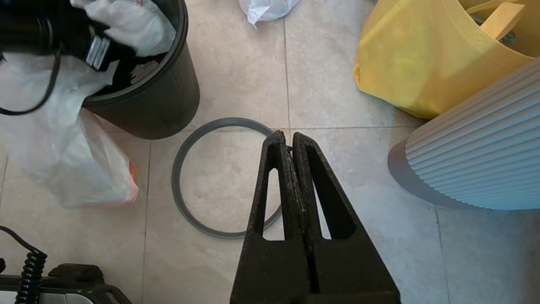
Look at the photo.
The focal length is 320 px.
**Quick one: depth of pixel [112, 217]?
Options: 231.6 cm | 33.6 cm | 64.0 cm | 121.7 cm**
64.0 cm

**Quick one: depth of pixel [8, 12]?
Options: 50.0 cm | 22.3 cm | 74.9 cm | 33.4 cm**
33.4 cm

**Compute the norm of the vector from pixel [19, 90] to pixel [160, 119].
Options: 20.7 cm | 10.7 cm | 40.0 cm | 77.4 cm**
20.7 cm

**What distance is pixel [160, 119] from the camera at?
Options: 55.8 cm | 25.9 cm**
55.8 cm

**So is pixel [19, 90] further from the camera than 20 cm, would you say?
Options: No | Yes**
Yes

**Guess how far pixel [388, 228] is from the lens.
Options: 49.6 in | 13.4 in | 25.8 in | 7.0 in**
25.8 in

